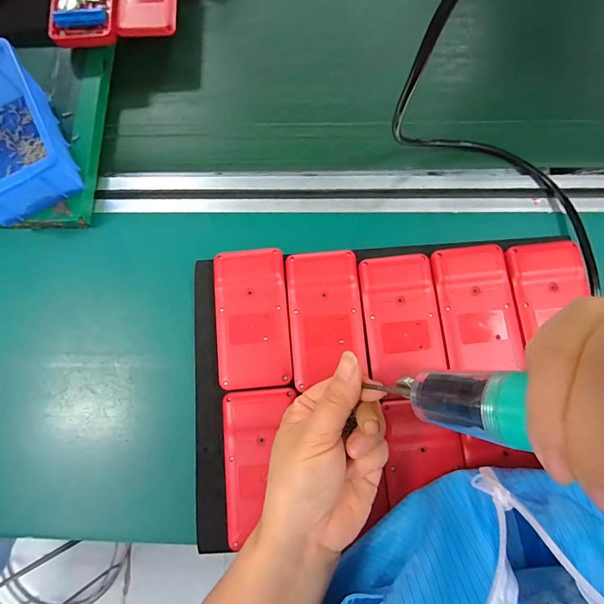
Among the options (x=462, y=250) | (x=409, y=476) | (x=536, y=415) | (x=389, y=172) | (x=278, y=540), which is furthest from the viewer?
(x=389, y=172)

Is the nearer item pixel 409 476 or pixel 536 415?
pixel 536 415

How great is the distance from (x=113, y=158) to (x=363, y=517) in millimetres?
407

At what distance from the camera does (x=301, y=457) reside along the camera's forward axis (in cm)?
21.3

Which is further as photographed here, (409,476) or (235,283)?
(235,283)

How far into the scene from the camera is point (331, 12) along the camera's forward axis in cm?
41.8

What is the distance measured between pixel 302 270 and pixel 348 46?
0.27 metres

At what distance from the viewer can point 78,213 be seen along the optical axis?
357 millimetres

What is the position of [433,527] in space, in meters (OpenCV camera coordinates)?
(0.080, 0.137, 0.219)

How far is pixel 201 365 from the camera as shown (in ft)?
1.07

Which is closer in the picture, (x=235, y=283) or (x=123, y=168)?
(x=235, y=283)

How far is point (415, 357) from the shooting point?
302mm

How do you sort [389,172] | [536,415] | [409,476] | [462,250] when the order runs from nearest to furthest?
[536,415] → [409,476] → [462,250] → [389,172]

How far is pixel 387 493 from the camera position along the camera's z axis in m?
0.28

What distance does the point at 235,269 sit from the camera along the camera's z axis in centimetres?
32.4

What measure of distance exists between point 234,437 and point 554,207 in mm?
363

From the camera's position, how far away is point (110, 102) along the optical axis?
0.40m

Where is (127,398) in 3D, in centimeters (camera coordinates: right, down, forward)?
(-15.8, 8.8, 33.3)

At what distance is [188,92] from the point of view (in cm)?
41.2

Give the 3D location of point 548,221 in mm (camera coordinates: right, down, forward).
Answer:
(238, -77, 356)

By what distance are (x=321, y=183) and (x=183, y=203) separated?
14.0cm

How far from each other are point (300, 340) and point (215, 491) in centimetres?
14.3

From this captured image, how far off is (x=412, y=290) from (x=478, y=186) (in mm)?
143
